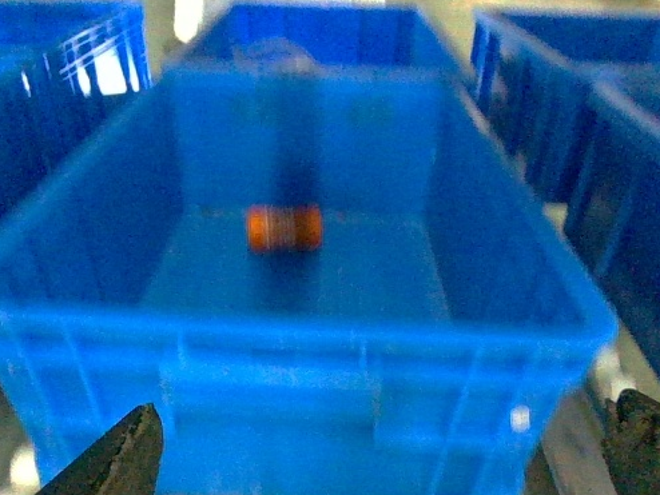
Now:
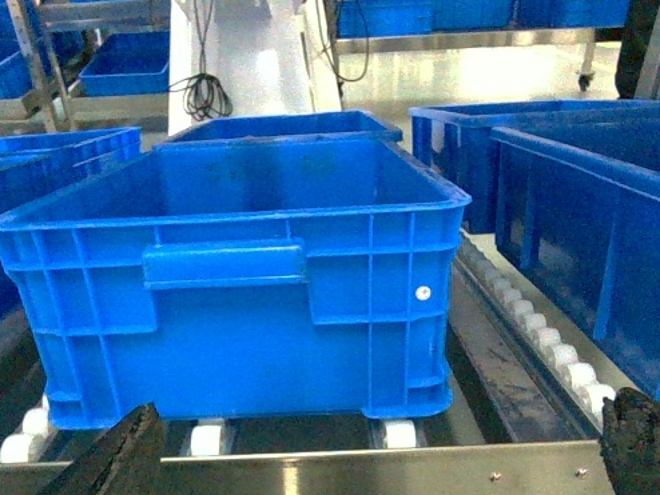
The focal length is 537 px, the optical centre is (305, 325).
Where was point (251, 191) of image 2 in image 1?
[283, 138]
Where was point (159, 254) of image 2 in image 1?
[185, 376]
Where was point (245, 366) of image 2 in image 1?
[281, 469]
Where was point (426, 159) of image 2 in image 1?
[487, 86]
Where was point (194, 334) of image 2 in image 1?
[222, 438]
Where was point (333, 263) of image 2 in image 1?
[414, 390]
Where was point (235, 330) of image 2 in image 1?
[274, 439]
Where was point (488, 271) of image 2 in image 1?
hidden
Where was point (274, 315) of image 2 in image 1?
[326, 431]
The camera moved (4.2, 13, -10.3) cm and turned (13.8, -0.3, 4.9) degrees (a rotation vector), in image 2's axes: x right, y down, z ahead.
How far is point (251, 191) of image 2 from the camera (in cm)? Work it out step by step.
In image 1: (283, 138)
Lens distortion: small
Without the rotation = (283, 138) rotated by (-13.8, 0.3, -4.9) degrees = (277, 276)
Shift in y = 276 − 191 = 85 px
Pixels from centre = 276 − 325 = -49 px
Depth = (focal length × move down − pixels from centre × move ahead) ÷ shift = (537 × 13 − (-49) × (-10.3)) ÷ 85 = (6981 − 504.7) ÷ 85 = 6476.3 ÷ 85 = 76.2 cm
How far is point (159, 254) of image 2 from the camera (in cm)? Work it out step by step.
In image 1: (185, 376)
Lens distortion: small
Without the rotation = (185, 376) rotated by (-13.8, 0.3, -4.9) degrees = (192, 523)
Shift in y = 523 − 254 = 269 px
Pixels from centre = 523 − 325 = 198 px
Depth = (focal length × move down − pixels from centre × move ahead) ÷ shift = (537 × 13 − 198 × (-10.3)) ÷ 269 = (6981 − (-2039.4)) ÷ 269 = 9020.4 ÷ 269 = 33.5 cm
